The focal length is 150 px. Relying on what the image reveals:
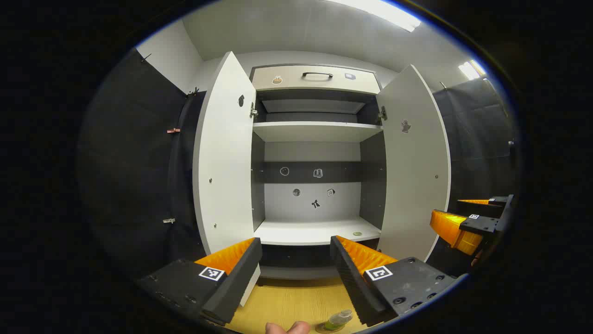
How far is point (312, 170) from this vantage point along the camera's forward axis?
0.74m

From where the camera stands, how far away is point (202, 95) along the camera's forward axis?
0.91 metres

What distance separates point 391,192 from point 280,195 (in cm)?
51.4

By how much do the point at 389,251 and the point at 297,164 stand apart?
60.1 cm

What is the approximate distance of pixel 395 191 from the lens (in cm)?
39.1

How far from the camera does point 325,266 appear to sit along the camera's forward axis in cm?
52.0

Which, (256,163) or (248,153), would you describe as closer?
(248,153)

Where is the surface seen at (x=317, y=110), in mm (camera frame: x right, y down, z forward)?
(107, -338, 684)

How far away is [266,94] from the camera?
518 millimetres

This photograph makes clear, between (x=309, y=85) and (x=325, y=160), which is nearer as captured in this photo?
(x=309, y=85)

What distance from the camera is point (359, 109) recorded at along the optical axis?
63.3cm

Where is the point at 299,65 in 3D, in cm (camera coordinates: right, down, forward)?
(1.8, -49.9, 48.3)

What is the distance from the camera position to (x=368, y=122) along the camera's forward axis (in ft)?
1.89

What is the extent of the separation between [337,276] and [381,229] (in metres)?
0.29

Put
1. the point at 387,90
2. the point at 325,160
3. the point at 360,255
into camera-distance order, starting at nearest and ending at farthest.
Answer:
the point at 360,255
the point at 387,90
the point at 325,160

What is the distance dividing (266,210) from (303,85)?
680 mm

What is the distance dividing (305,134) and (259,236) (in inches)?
19.65

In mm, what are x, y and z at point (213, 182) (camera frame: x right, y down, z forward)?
(-156, 28, 249)

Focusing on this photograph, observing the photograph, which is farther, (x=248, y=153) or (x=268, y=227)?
(x=268, y=227)

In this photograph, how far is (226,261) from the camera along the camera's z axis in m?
0.09

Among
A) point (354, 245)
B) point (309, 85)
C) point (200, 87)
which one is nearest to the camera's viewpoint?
point (354, 245)

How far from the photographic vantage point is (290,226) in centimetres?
62.1

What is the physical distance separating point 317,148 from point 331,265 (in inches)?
25.82
